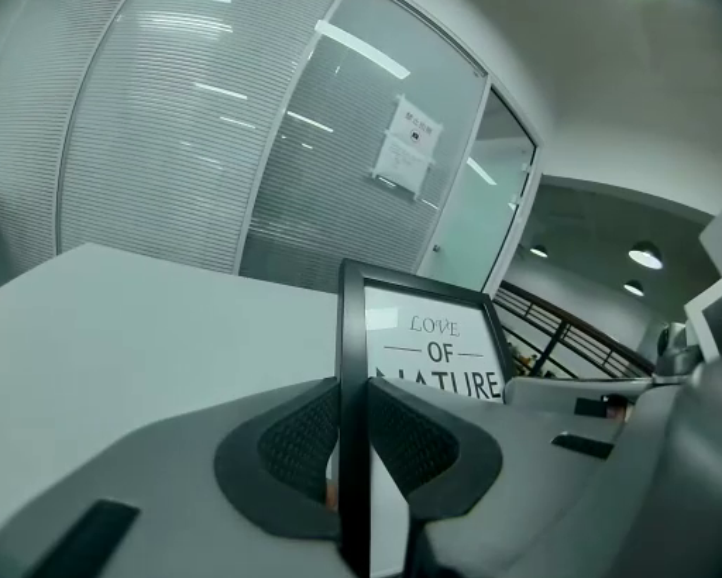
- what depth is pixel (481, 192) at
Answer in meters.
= 1.607
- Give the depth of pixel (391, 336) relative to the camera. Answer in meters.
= 0.136
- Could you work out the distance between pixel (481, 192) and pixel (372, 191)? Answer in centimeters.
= 111.8
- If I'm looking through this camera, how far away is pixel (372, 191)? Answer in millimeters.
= 1134
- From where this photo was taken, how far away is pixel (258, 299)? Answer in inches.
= 18.1
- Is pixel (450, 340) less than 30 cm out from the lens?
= Yes.
